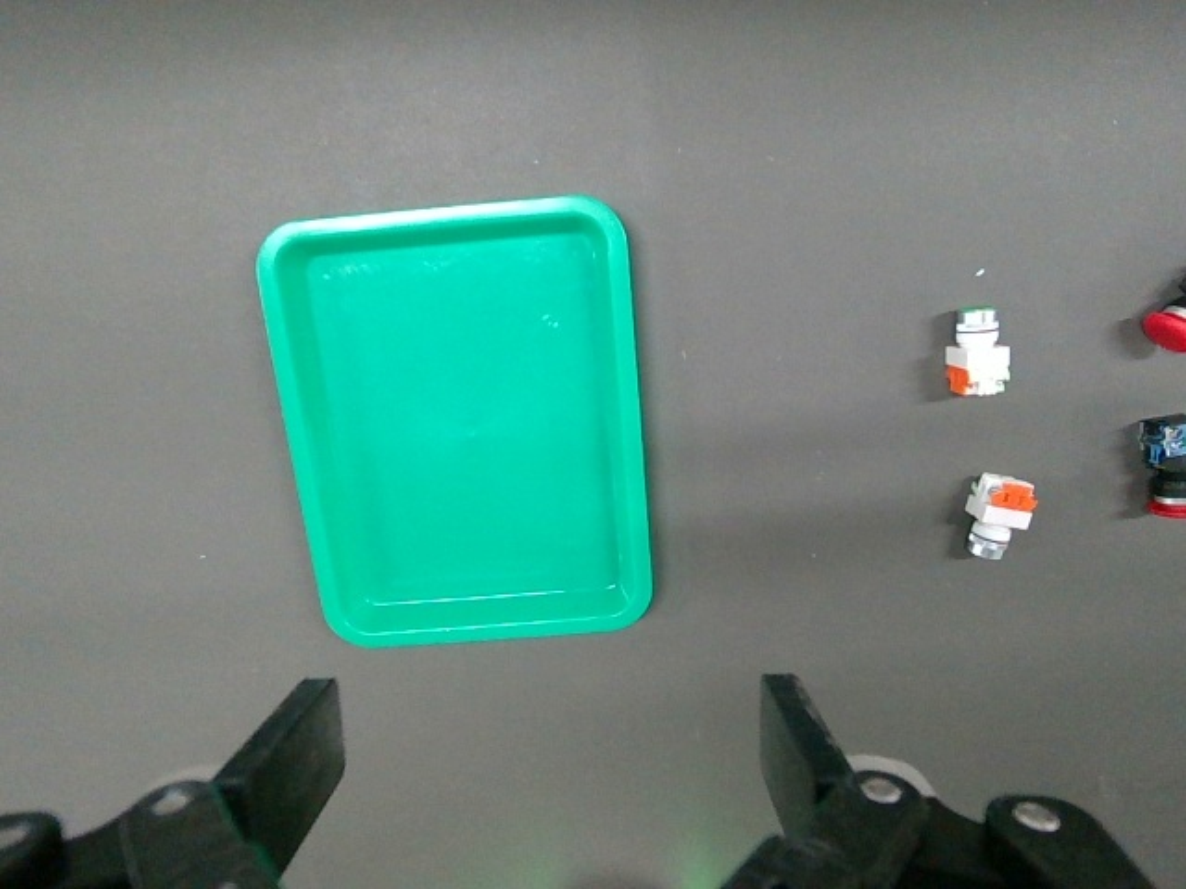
Q: Would the orange marking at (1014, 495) have to shift to the right or to the left to be centred horizontally in the shot?
A: left
Q: The gripper's maximum opening is 60 cm. Is the green tray at (454, 362) too wide to go between the fingers?
A: nope
Q: The orange marking stays put; if you carried the green tray at (454, 362) there, would you move it right or left across the image?
A: right
